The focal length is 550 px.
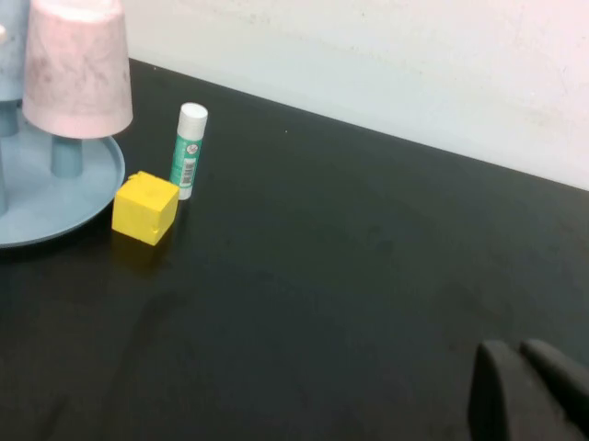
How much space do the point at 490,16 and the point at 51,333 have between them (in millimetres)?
454

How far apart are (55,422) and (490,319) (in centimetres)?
30.9

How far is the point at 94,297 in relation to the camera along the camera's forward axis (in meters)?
0.34

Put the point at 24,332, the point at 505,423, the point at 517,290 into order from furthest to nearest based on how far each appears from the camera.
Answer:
the point at 517,290
the point at 24,332
the point at 505,423

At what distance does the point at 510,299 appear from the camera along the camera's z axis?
1.476ft

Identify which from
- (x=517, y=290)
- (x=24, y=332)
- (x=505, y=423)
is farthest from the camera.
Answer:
(x=517, y=290)

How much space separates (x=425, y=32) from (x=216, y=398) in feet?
1.29

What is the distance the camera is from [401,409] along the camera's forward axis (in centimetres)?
34.5

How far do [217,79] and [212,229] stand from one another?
0.23 metres

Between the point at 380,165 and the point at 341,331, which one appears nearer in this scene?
the point at 341,331

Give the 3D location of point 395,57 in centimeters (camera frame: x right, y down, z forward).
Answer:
(10.6, -16.6, 54.7)

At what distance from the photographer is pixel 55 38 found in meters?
0.31

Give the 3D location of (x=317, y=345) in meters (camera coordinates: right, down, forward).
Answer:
(0.020, 0.078, 0.360)

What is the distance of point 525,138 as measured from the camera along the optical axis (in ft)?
1.95

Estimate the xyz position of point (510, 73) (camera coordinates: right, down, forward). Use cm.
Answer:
(21.9, -15.0, 55.0)

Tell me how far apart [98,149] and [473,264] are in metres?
0.32

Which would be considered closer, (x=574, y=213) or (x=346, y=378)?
(x=346, y=378)

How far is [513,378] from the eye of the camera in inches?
3.73

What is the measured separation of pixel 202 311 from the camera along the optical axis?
0.35m

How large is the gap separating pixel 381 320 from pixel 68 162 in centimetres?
24.4

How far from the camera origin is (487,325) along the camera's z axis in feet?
1.38

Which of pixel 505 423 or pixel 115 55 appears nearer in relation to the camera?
pixel 505 423

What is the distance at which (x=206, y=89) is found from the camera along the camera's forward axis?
547 millimetres
